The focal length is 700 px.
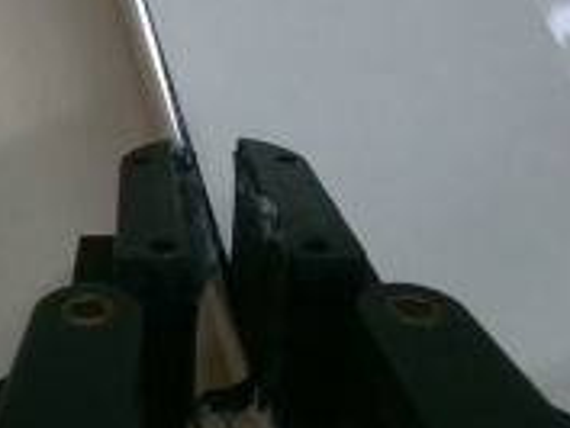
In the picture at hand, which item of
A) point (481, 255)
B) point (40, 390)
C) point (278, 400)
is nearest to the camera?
point (40, 390)

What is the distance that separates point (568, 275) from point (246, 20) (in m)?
0.096

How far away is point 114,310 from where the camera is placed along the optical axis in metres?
0.067

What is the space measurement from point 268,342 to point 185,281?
0.012 m

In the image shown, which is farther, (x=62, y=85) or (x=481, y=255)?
(x=481, y=255)

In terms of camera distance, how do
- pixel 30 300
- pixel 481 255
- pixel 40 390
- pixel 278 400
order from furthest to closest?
pixel 481 255
pixel 30 300
pixel 278 400
pixel 40 390

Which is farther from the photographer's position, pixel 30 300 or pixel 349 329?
pixel 30 300

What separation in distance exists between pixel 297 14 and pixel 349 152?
1.36 inches

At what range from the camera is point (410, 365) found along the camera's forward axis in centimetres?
6.5

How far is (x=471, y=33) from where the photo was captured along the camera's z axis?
18.5 centimetres

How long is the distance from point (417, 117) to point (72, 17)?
0.269 feet

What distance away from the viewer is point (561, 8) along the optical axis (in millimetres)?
207

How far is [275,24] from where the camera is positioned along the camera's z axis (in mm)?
153

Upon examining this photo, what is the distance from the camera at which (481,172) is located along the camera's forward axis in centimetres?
17.3

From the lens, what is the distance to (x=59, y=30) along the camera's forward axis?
129 mm

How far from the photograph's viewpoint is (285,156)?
0.100 m

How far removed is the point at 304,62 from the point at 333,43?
1.2 cm

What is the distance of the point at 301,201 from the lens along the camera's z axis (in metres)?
0.087

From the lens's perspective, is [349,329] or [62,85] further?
[62,85]

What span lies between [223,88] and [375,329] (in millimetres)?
78

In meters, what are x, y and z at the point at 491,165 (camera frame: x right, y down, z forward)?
(0.047, -0.012, 0.175)

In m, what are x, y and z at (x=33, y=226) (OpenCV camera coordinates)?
(-0.044, 0.002, 0.118)

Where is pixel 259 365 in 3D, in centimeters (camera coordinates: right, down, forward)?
(-0.3, 1.7, 8.2)
